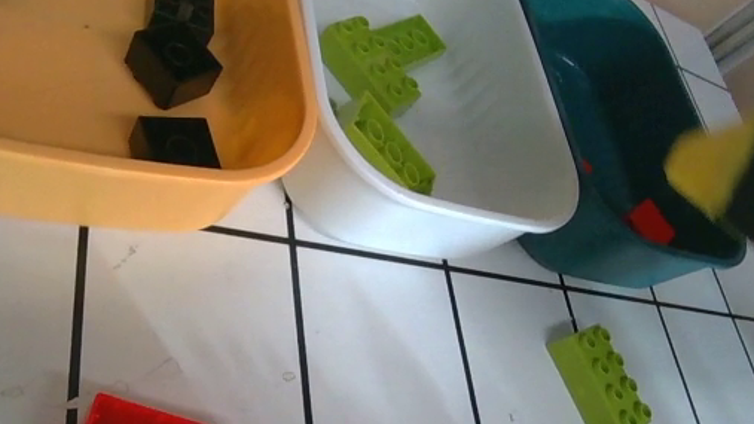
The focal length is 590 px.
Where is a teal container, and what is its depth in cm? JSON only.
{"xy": [622, 101], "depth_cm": 47.3}
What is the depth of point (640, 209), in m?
0.398
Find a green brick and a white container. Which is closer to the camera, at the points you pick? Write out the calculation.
Green brick: at (603, 392), depth ≈ 32.9 cm
White container: at (484, 124), depth ≈ 37.4 cm
Depths: 32.9 < 37.4
Answer: green brick
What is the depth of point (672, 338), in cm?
42.0
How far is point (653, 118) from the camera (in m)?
0.449
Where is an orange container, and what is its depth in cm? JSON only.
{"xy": [15, 98], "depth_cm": 25.3}
